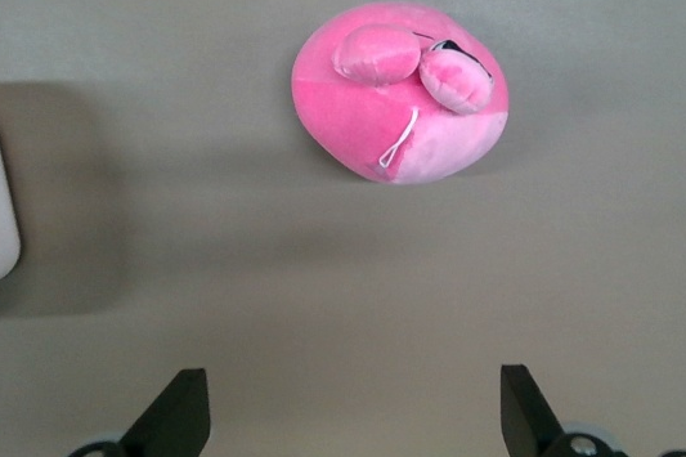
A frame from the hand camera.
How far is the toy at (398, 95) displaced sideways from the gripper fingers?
2.0 centimeters right

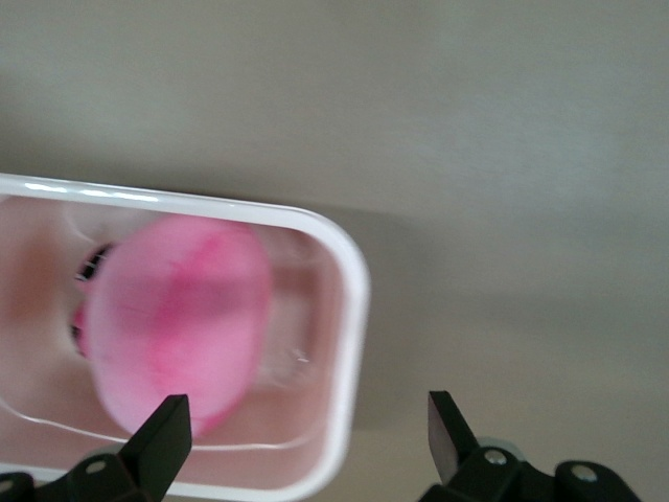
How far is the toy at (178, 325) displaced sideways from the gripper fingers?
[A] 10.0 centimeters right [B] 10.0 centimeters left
B

